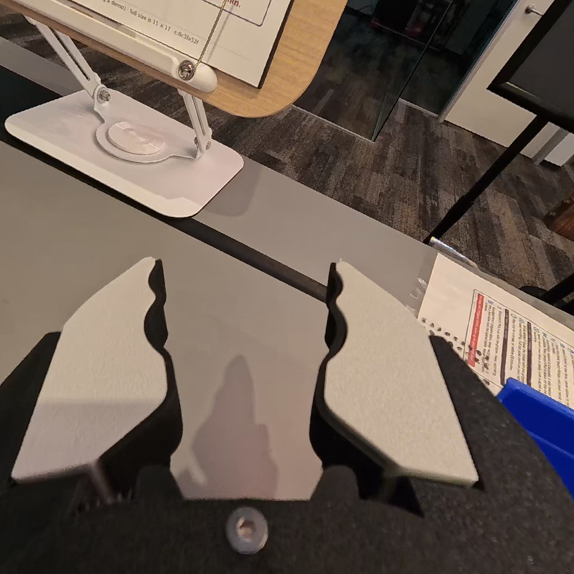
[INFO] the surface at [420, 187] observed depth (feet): 8
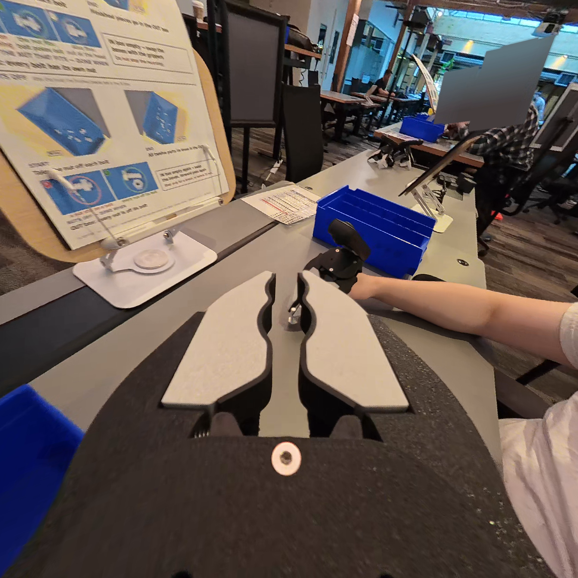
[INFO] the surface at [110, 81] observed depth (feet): 1
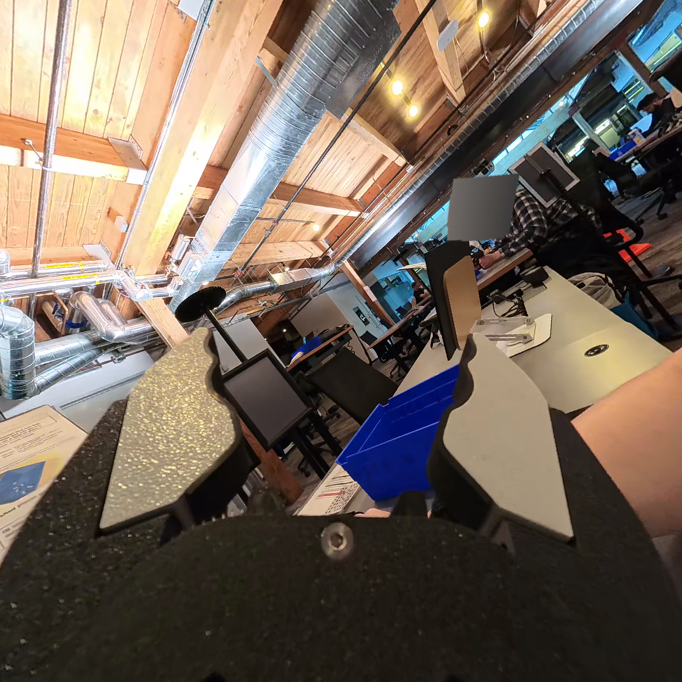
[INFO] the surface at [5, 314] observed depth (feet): 7
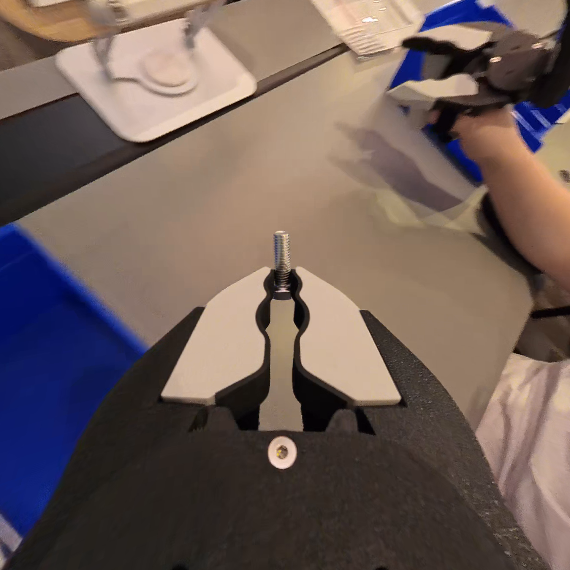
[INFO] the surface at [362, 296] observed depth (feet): 1
